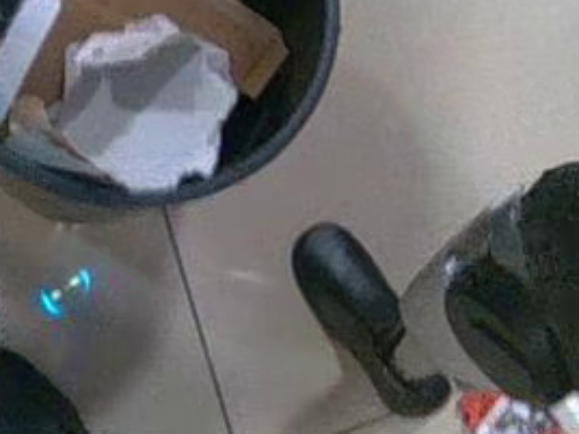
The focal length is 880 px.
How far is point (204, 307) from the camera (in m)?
0.718
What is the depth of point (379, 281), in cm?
71.0
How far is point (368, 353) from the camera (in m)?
0.681
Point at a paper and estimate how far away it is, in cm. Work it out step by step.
Pixel: (143, 111)
Edge pixels: (66, 78), (221, 125)
Apparent size = √((221 - 66)² + (125 - 78)²) = 162 px
Physical size ≈ 10.6 cm
Depth = focal length · physical size / apparent size = 880 · 10.6 / 162 = 57.6 cm
